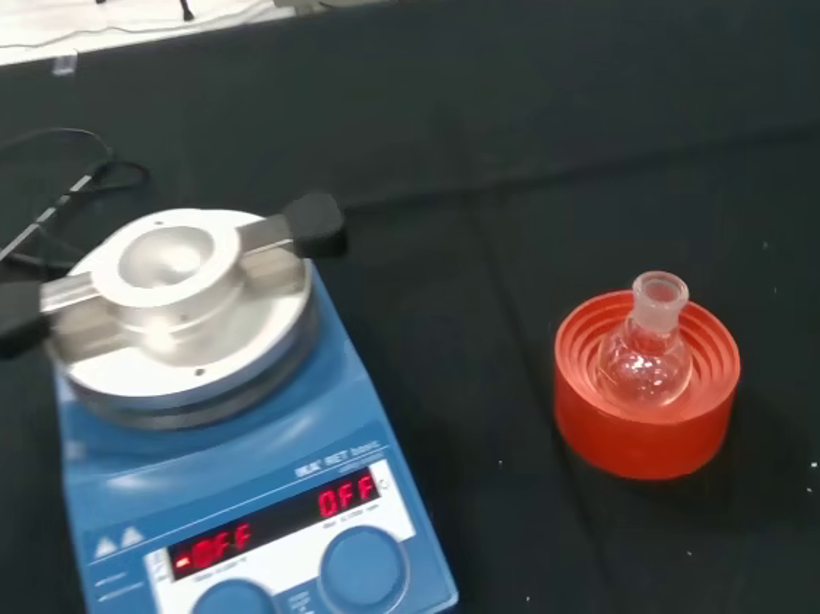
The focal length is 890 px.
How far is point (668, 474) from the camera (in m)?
0.473
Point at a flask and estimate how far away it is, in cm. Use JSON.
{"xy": [648, 360], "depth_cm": 46.4}
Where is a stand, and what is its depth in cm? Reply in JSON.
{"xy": [639, 448], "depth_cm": 45.9}
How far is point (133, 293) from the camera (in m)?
0.452
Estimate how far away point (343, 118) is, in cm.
76.9
